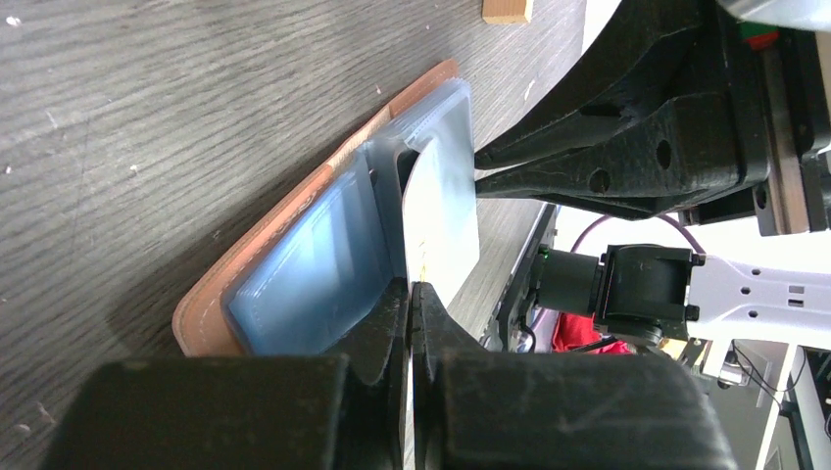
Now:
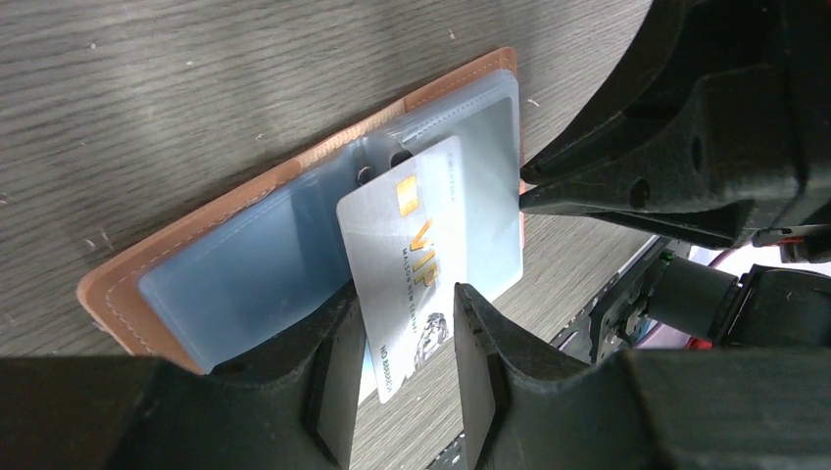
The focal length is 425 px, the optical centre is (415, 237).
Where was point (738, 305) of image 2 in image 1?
[605, 282]
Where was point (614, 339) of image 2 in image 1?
[519, 333]
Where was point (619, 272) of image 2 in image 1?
[512, 273]
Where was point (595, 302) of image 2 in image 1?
[499, 305]
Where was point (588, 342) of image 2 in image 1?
[499, 342]
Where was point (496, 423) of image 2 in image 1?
on the gripper
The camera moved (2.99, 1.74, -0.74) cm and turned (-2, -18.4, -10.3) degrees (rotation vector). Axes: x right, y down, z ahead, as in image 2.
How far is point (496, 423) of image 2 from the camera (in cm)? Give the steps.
In image 1: it moves with the camera, so can't triangulate
Depth by eye ≈ 7.1 cm
